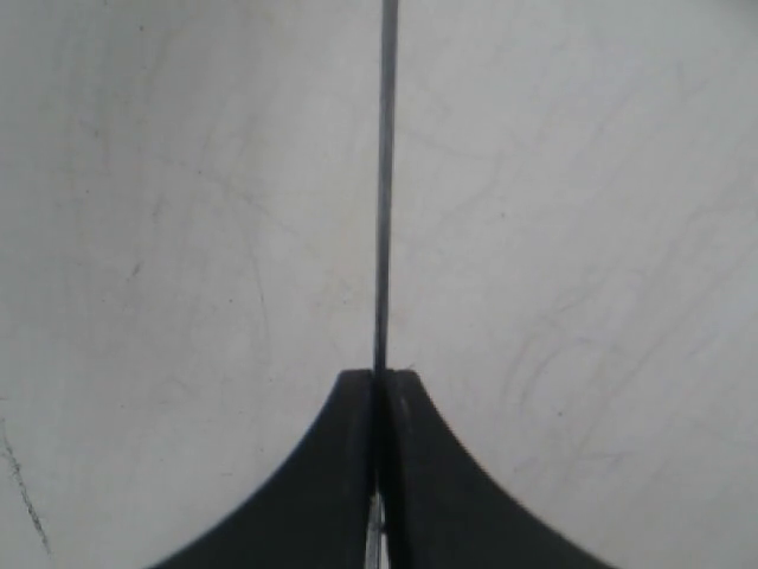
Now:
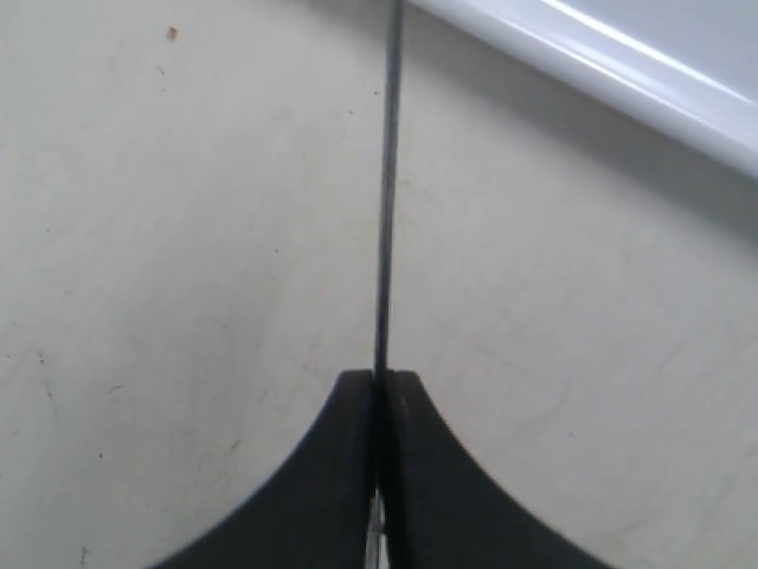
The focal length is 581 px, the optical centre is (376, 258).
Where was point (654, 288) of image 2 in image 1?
[595, 28]
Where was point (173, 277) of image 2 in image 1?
[21, 76]
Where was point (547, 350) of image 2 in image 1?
[474, 120]
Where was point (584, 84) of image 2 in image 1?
out of view
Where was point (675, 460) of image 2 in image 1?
[615, 230]
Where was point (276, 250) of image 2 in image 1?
[139, 27]
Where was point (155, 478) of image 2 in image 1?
[55, 314]
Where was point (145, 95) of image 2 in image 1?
out of view
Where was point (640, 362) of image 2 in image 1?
[578, 122]
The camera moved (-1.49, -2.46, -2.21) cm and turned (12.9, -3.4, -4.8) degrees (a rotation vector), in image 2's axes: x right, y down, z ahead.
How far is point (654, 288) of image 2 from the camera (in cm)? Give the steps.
Match in image 1: (595, 28)
Lens distortion: small
Corrected for the turn = (595, 28) rotated by (-12.9, 3.4, 4.8) degrees = (634, 185)
Parallax in y = 185 − 288 = -103 px
Pixels from centre = 185 − 258 = -73 px
Depth = (focal length × move down − pixels from centre × move ahead) / parallax = (581 × (-2.46) − (-73) × (-2.21)) / (-103) = (-1429.26 − 161.33) / (-103) = -1590.59 / (-103) = 15.4 cm
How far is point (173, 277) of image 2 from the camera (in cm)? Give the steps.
Match in image 1: (21, 76)
Lens distortion: small
Corrected for the turn = (21, 76) rotated by (-12.9, 3.4, 4.8) degrees = (92, 191)
Parallax in y = 191 − 277 = -86 px
Pixels from centre = 191 − 258 = -67 px
Depth = (focal length × move down − pixels from centre × move ahead) / parallax = (581 × (-2.46) − (-67) × (-2.21)) / (-86) = (-1429.26 − 148.07) / (-86) = -1577.33 / (-86) = 18.3 cm
